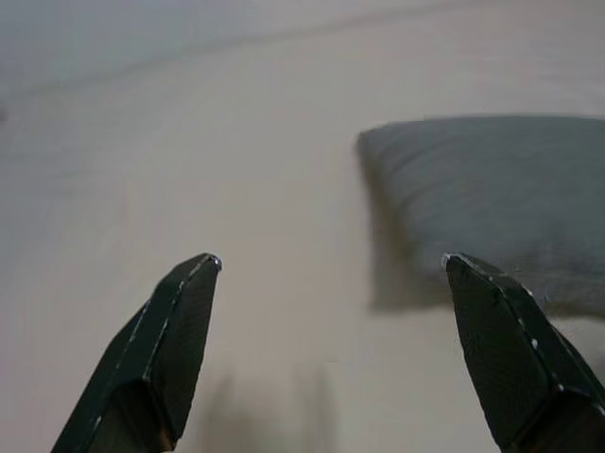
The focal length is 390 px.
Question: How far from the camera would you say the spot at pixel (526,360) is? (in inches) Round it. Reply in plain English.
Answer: The camera is separated from the spot at pixel (526,360) by 3 inches.

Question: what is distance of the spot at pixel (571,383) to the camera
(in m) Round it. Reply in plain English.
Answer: The spot at pixel (571,383) appears at a camera distance of 0.06 metres.

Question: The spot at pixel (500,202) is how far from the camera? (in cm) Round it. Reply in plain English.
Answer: In this image, the depth of the spot at pixel (500,202) is roughly 30 centimetres.

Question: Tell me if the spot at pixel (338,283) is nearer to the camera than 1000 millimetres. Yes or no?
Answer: yes

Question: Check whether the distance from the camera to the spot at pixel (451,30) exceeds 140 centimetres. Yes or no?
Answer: no

